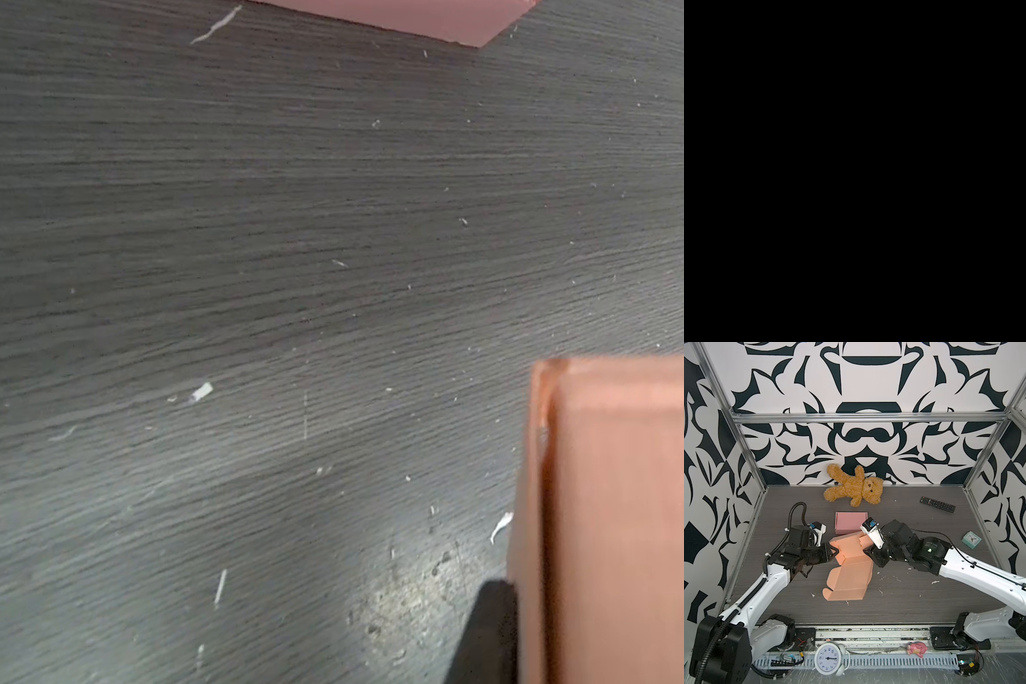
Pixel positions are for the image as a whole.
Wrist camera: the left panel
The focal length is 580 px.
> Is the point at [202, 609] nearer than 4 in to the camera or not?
No
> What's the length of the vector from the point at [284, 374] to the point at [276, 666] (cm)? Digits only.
8.9
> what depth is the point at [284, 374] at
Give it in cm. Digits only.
22.0
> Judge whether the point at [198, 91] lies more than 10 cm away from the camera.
Yes
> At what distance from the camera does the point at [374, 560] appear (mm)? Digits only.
231
